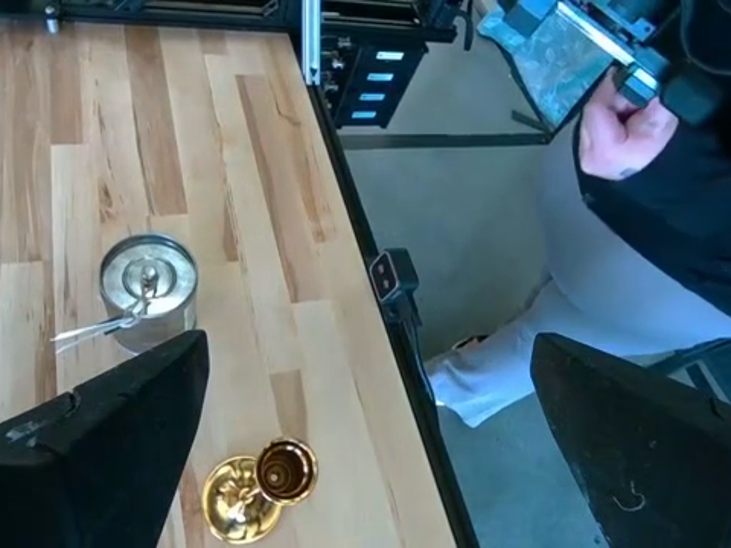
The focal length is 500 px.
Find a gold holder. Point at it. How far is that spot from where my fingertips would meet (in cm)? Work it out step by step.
Where the fingertips would meet: at (373, 364), depth ≈ 11.0 cm
Gold holder: at (252, 509), depth ≈ 41.0 cm
Forward = object depth - fingertip depth = 41.0 - 11.0 = 30.0 cm
Right of the fingertips ≈ -7.3 cm
Down from the fingertips ≈ 17.4 cm
Total distance = √(forward² + right² + down²) = √(30.0² + (-7.3)² + 17.4²) = 35.4 cm
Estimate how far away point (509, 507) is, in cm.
137.7
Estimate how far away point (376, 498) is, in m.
0.448
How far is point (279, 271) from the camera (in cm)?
53.1
